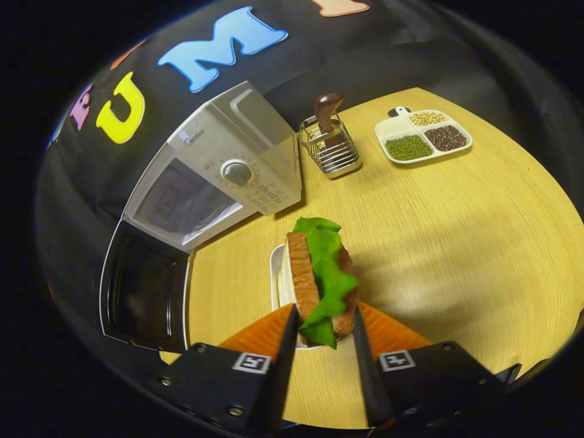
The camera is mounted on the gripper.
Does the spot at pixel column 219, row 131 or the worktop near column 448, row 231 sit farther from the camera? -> The spot at pixel column 219, row 131
